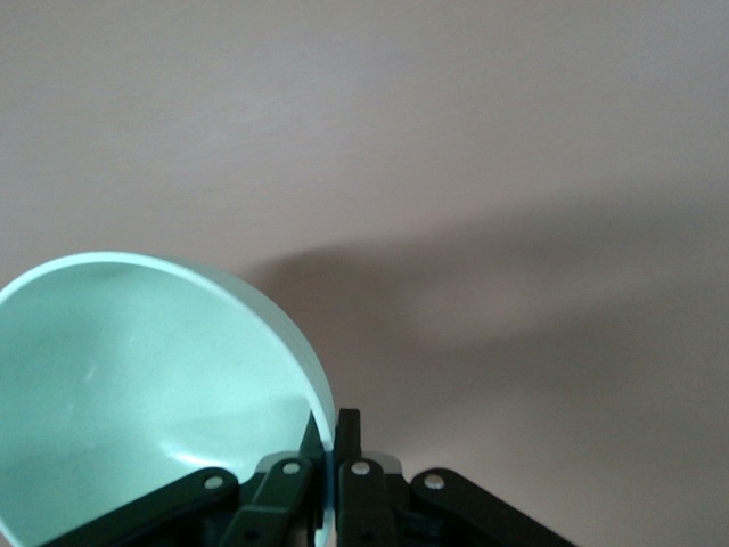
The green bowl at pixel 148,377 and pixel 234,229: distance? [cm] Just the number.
9.8

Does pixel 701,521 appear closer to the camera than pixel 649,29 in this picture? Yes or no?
No.

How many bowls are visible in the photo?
There is one bowl visible.

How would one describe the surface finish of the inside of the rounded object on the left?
Smooth and slightly glossy

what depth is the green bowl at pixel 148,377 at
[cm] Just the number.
18.2

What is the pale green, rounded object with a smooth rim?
It appears to be a bowl.

